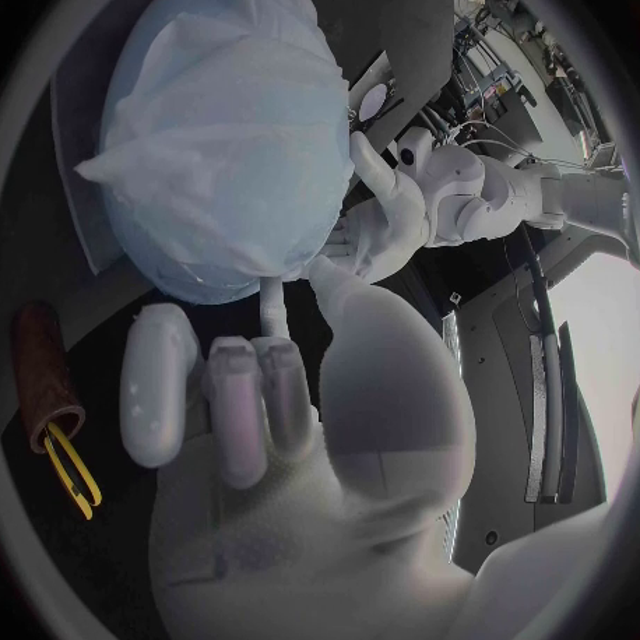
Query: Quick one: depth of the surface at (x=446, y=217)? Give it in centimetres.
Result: 19.4 centimetres.
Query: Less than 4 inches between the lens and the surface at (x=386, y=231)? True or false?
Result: False.
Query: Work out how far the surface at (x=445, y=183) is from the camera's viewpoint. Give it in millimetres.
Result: 164 millimetres.
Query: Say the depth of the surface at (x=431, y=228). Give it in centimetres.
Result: 20.2 centimetres.
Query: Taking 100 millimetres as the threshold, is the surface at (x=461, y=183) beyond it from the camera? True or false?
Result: True.
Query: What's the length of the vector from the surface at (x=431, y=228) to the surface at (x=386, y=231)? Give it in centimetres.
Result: 6.3 centimetres.
